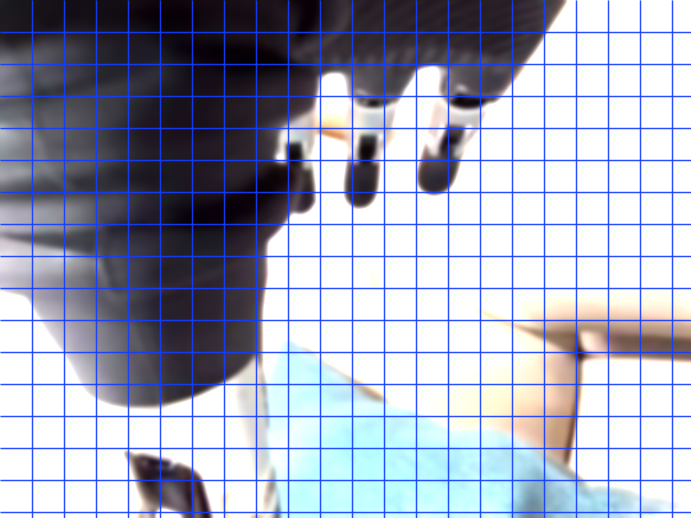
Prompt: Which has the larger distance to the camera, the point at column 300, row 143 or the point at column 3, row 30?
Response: That would be the point at column 300, row 143.

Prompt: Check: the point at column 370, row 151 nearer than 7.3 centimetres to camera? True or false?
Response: false

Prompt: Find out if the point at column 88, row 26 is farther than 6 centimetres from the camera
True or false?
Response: false

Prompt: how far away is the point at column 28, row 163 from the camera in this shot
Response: Depth: 4.2 centimetres.

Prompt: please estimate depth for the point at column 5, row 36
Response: Roughly 3.6 centimetres from the viewpoint.

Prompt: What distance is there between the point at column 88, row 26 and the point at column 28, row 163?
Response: Around 1.6 centimetres.

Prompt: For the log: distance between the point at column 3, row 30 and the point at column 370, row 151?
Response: Roughly 14.6 centimetres.

